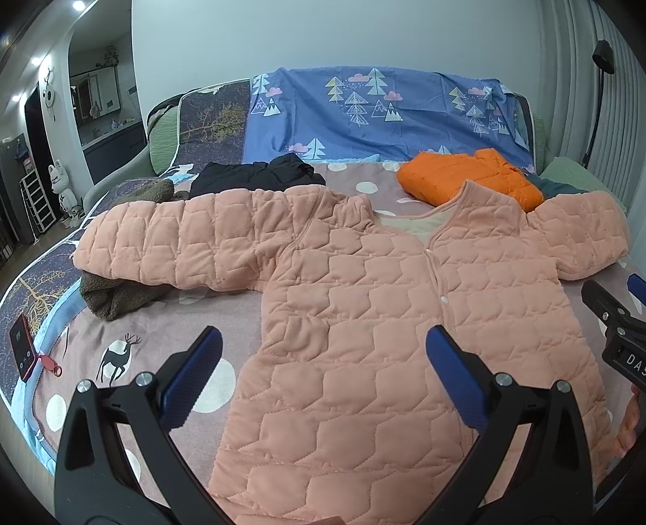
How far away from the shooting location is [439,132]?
0.97m

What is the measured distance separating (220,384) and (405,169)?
62.7 cm

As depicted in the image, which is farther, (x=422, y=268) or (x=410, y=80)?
(x=410, y=80)

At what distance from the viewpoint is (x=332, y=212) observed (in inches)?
15.83

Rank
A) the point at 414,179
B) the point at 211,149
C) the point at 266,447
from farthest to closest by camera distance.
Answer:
1. the point at 211,149
2. the point at 414,179
3. the point at 266,447

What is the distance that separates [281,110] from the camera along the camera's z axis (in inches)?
40.37

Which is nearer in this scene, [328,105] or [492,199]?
[492,199]

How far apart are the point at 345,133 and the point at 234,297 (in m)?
0.96

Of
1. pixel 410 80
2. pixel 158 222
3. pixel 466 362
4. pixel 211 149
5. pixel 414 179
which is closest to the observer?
pixel 466 362

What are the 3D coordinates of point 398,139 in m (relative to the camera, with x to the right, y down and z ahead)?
(0.346, -0.527, 1.008)

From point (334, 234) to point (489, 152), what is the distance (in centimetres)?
49.9

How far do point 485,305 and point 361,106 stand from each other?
1.05 metres

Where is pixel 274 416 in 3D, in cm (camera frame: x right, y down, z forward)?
(-4.3, 14.3, 18.3)

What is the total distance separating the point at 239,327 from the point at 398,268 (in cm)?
22.9

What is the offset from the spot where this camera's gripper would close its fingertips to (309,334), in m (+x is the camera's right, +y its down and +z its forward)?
(-0.014, 0.048, 0.119)

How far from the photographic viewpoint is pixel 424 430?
162 millimetres

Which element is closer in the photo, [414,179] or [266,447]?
[266,447]

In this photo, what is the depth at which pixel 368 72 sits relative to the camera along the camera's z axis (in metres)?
0.94

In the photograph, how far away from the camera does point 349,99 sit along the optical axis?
3.254 feet

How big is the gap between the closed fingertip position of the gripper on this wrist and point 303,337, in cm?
12.7

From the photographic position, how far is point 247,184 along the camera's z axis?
1.380ft

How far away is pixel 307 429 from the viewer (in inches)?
6.90

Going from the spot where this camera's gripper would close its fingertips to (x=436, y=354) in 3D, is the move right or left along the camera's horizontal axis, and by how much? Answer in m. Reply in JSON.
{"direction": "right", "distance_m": 0.052}

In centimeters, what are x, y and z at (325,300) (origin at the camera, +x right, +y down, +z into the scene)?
(0.3, 5.3, 28.9)

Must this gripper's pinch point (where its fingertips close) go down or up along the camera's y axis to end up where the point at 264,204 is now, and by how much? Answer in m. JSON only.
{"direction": "up", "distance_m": 0.109}

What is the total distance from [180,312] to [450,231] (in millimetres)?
462

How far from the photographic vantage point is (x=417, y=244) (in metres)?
0.38
